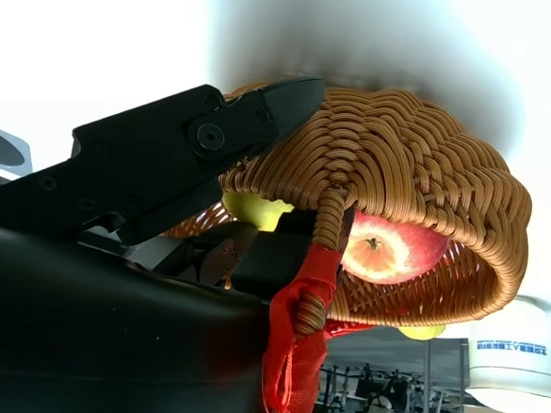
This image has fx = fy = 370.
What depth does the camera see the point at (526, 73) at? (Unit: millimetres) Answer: 161 millimetres.
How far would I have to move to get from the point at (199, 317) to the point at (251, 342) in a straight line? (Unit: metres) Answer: 0.014 metres.
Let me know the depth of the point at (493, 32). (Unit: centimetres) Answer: 15.0 centimetres.
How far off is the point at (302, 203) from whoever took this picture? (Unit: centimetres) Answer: 12.1 centimetres.
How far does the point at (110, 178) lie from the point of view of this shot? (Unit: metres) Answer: 0.076 metres.
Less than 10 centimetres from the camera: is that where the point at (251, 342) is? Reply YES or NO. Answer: YES.
